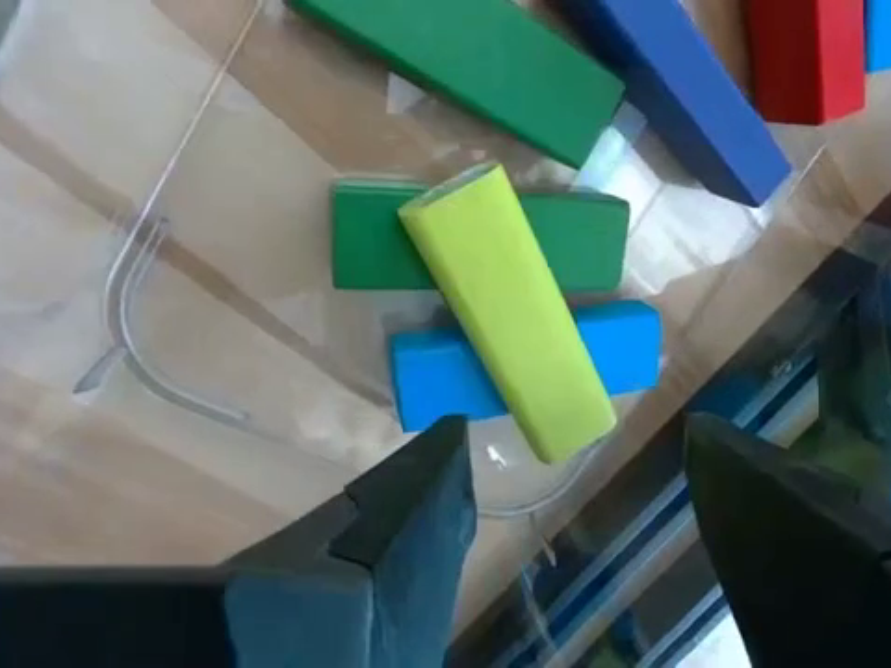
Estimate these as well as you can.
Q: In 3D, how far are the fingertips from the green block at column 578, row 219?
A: 0.06 m.
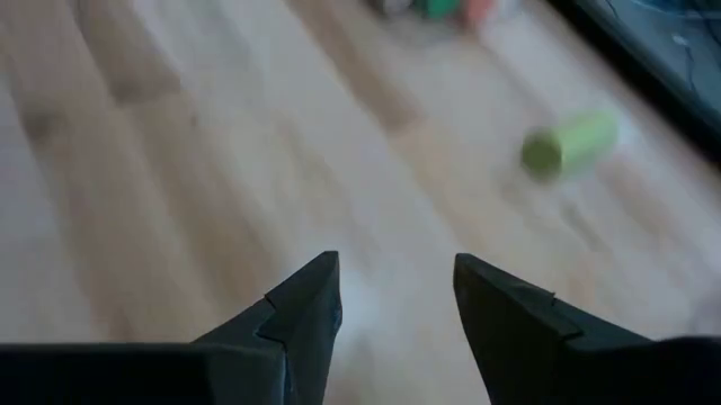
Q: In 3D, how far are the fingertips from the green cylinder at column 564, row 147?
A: 0.19 m.
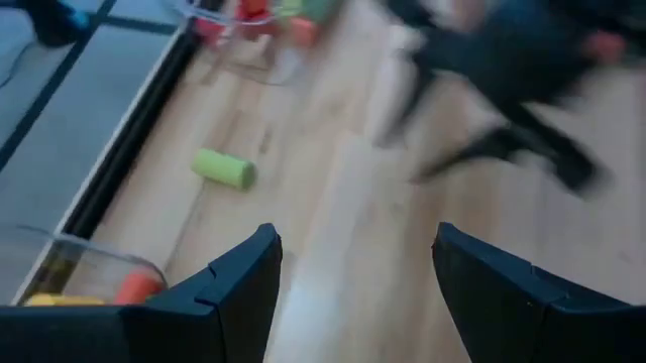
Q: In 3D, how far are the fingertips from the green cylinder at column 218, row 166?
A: 0.28 m.
